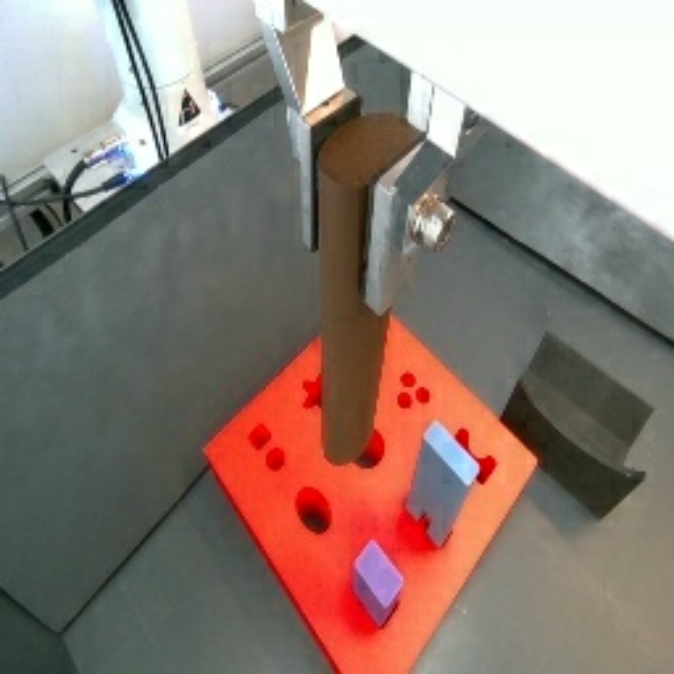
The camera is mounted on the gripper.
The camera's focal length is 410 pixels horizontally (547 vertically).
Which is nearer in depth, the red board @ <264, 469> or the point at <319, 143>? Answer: point at <319, 143>
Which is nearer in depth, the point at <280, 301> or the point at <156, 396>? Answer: point at <156, 396>
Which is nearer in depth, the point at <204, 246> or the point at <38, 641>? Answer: point at <38, 641>
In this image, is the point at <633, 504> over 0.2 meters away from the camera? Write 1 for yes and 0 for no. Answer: 1
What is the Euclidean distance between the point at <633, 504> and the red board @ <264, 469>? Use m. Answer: 0.377
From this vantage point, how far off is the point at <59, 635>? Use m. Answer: 0.369
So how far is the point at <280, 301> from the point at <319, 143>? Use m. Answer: 0.366
